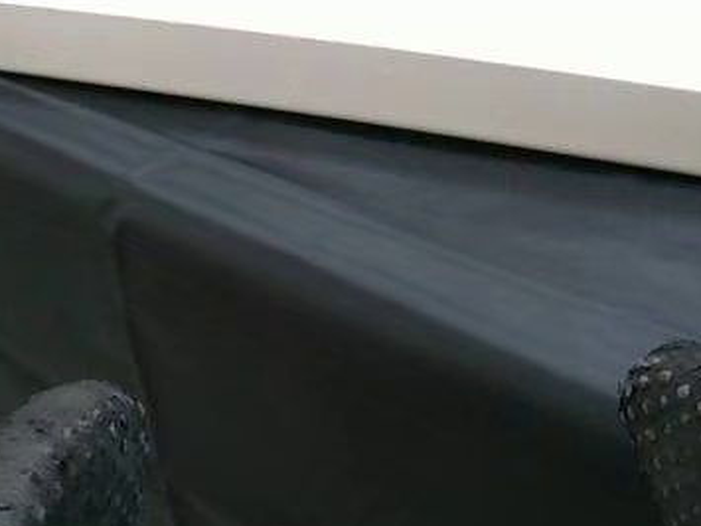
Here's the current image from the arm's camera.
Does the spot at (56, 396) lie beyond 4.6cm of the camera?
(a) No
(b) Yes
b
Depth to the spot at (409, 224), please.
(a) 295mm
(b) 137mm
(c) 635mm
a
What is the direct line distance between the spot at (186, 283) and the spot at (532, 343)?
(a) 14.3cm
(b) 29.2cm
a
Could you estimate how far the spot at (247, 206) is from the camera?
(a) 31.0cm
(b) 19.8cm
a
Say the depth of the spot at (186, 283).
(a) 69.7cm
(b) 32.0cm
b
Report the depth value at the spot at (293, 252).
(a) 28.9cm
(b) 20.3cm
a
